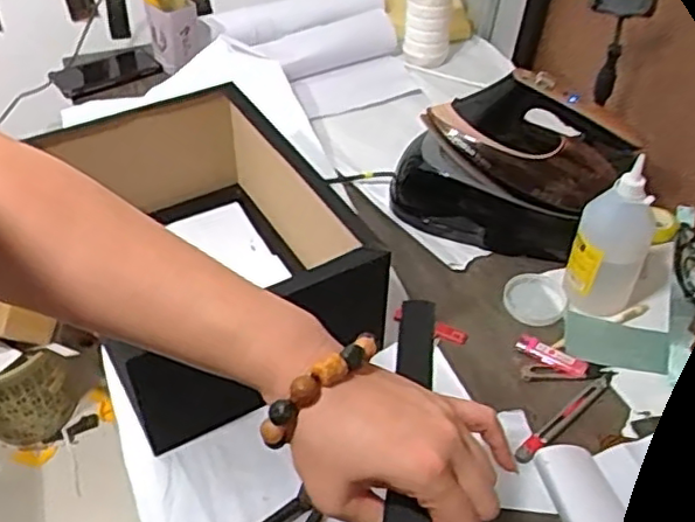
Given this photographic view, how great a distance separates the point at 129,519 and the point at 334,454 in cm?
126.5

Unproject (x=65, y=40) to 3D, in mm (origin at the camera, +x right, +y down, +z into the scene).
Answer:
(-492, -386, 1276)

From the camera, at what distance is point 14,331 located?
4.498 ft

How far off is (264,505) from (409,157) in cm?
49.1

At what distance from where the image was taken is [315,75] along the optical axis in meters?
1.185

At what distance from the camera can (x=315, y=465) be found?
1.210ft

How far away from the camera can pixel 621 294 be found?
811 mm

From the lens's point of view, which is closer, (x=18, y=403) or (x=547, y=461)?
(x=547, y=461)

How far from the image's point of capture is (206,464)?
0.706m

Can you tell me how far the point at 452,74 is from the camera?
121.5 cm

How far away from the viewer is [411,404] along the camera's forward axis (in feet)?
1.248

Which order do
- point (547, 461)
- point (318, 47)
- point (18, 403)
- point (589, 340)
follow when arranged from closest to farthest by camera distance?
point (547, 461)
point (589, 340)
point (318, 47)
point (18, 403)

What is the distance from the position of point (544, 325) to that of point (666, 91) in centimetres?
35.4

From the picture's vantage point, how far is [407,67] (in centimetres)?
123.4

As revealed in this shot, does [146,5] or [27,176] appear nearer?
[27,176]

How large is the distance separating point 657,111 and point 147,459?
76.4 centimetres

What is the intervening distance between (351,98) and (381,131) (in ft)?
0.371

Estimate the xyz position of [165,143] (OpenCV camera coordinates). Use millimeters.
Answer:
(-253, -164, 1011)

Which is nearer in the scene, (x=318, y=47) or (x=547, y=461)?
(x=547, y=461)

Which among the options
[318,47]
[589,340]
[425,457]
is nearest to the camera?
[425,457]

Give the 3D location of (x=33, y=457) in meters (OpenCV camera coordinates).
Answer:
(-0.662, 0.413, 1.535)

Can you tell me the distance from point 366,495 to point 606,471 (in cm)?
39.2

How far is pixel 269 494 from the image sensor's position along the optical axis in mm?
672
